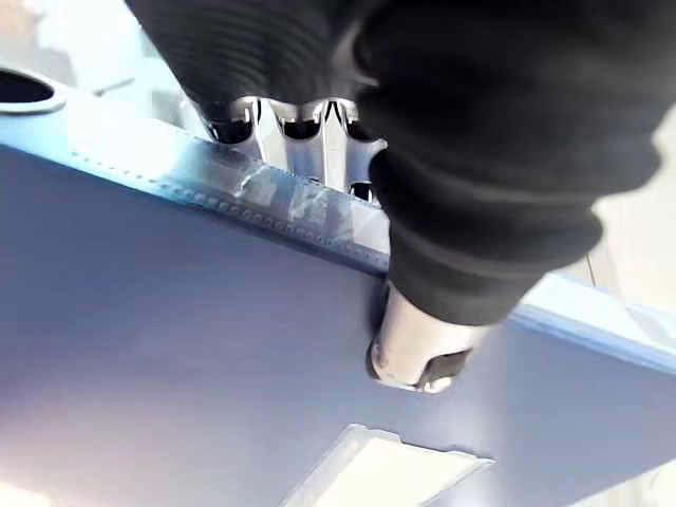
Taking depth into account, what's the distance between the spot at column 411, row 451 and the spot at column 540, row 310?
[a] 5.0 cm [b] 9.4 cm [c] 2.7 cm [d] 17.5 cm
Answer:
[b] 9.4 cm
Which is the more distant of the spot at column 80, row 374 and the spot at column 411, row 451?
[a] the spot at column 411, row 451 [b] the spot at column 80, row 374
Answer:
[a] the spot at column 411, row 451
I need to know: is the spot at column 78, row 419 nearer the camera than the spot at column 236, row 168 is?
[a] Yes [b] No
Answer:
[b] No
Which object, the spot at column 369, row 313 or the spot at column 280, row 427, has more distance to the camera?
[a] the spot at column 369, row 313 [b] the spot at column 280, row 427
Answer:
[b] the spot at column 280, row 427
Check: the spot at column 540, row 310 nearer than 18 cm to camera?
[a] No [b] Yes
Answer:
[b] Yes
How far is the spot at column 280, row 427 located from the spot at column 80, row 374?
[a] 4.7 cm [b] 7.8 cm [c] 2.8 cm
Answer:
[b] 7.8 cm
